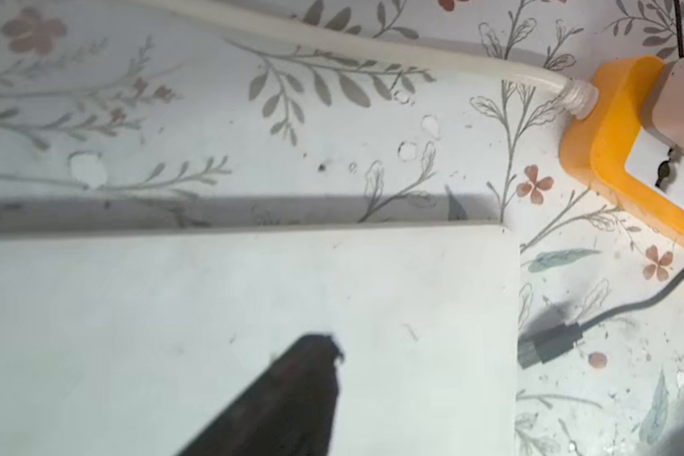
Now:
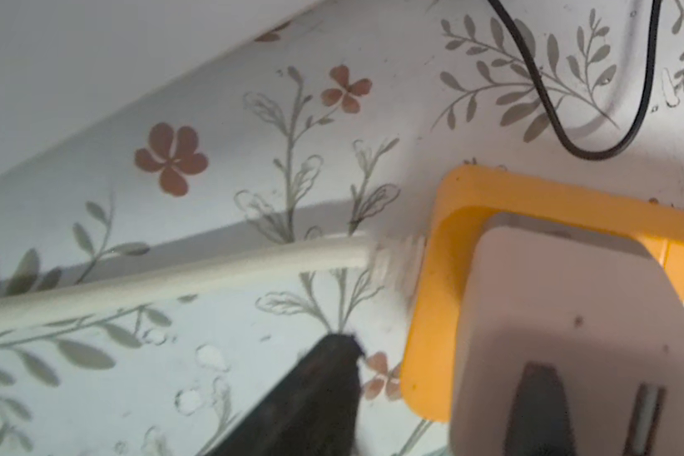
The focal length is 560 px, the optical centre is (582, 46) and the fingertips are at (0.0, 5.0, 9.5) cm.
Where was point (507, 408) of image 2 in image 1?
out of view
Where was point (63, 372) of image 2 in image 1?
[336, 98]
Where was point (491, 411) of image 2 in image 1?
out of view
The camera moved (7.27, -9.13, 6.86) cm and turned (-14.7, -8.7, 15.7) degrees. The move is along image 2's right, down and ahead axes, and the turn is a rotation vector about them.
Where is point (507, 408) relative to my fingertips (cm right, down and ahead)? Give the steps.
In image 1: out of view, so can't triangulate
Depth ≈ 8.3 cm
Right of the camera ≈ -1.1 cm
Down from the camera ≈ 5.0 cm
From the fingertips = (right, down, depth) − fingertips = (-1.1, 5.0, 8.3) − (0.0, 5.0, 9.5) = (-1.1, 0.0, -1.2) cm
Between the fingers? yes
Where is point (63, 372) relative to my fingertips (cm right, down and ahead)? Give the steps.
In image 1: (336, 98)
Lens distortion: small
Without the rotation = (336, 98) rotated by (14.7, 8.7, -15.7) degrees = (435, 6)
Parallax in x = 435 − 63 = 372 px
Pixels from centre = 435 − 582 = -147 px
Depth = (focal length × move right − pixels from centre × move ahead) ÷ parallax = (560 × 7.27 − (-147) × 6.86) ÷ 372 = (4071.2 − (-1008.42)) ÷ 372 = 5079.62 ÷ 372 = 13.7 cm
Right of the camera ≈ -12.7 cm
Down from the camera ≈ 7.5 cm
From the fingertips = (right, down, depth) − fingertips = (-12.7, 7.5, 13.7) − (0.0, 5.0, 9.5) = (-12.7, 2.5, 4.2) cm
Between the fingers? no
